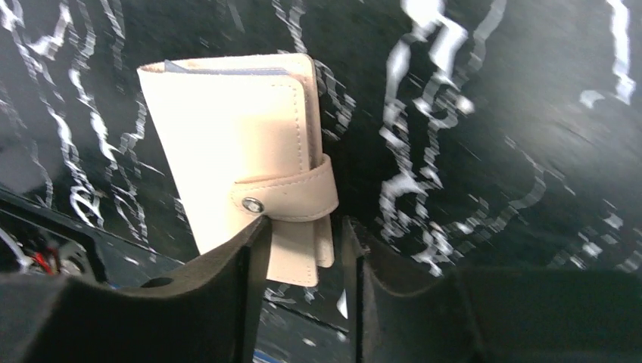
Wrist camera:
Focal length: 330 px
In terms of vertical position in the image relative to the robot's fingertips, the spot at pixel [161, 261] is further down.
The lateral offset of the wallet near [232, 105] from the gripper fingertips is 2.6 cm to the left.
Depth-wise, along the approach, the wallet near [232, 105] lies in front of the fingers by 2.2 cm.
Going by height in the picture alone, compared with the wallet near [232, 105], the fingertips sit lower.
